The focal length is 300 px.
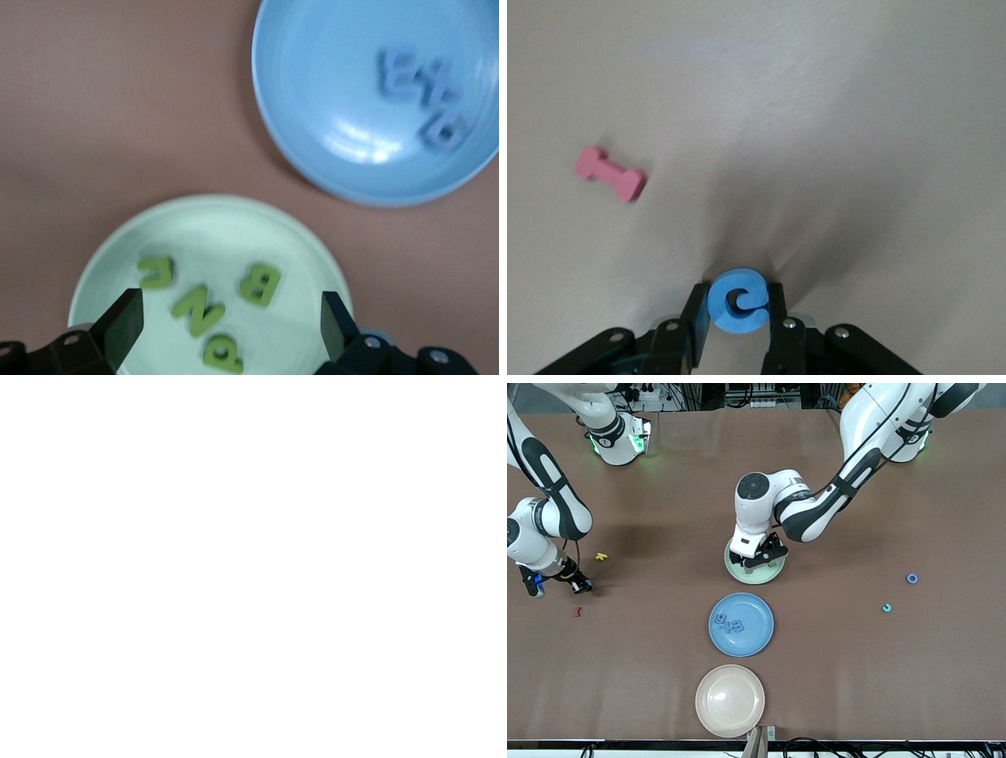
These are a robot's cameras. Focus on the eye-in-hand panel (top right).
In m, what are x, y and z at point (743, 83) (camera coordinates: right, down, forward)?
(-0.007, -0.051, 0.145)

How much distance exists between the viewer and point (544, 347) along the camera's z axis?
0.17 m

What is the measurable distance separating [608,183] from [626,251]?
1.43 inches

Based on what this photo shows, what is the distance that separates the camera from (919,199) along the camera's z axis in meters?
0.15

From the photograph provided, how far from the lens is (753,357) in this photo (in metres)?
0.16

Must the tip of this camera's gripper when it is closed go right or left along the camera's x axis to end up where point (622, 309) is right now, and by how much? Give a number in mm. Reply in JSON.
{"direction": "left", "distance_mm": 62}

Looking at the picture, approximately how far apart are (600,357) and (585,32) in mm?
143

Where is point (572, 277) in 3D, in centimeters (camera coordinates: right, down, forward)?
(-10.0, 4.8, 16.1)

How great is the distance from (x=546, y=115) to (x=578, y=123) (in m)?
0.02

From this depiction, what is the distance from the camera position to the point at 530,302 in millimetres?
163

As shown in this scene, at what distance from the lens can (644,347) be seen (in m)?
0.11

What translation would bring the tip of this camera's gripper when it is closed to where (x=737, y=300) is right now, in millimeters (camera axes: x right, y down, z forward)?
(1, -5, -15)

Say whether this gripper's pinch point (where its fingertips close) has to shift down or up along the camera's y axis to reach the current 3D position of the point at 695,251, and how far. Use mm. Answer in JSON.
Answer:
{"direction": "up", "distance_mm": 28}

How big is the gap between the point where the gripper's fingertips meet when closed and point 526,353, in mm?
122

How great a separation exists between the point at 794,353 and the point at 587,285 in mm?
123

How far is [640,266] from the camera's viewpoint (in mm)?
158

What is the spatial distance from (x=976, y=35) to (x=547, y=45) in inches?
8.00

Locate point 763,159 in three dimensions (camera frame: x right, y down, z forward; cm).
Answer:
(0.2, -1.5, 14.9)

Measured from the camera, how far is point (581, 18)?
14.5 cm

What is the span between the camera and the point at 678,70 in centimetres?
14.5

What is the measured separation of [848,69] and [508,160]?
0.18m

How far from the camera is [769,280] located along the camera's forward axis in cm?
15.6
